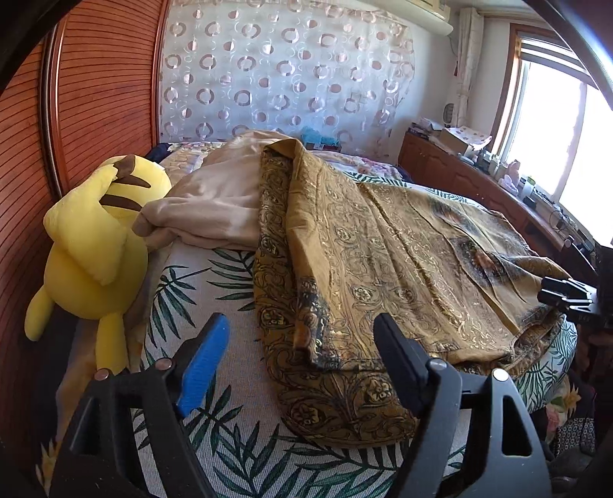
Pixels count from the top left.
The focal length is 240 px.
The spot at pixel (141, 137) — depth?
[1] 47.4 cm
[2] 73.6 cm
[2]
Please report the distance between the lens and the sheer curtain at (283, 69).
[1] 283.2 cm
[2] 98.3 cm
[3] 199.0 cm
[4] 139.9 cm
[4]
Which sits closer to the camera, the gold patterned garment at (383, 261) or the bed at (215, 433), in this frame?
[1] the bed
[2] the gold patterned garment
[1]
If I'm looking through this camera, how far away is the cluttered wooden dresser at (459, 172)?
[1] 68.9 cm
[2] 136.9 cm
[2]
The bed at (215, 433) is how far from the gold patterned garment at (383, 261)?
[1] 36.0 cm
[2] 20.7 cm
[2]
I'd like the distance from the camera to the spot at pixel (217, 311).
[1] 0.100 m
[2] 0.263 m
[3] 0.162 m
[3]
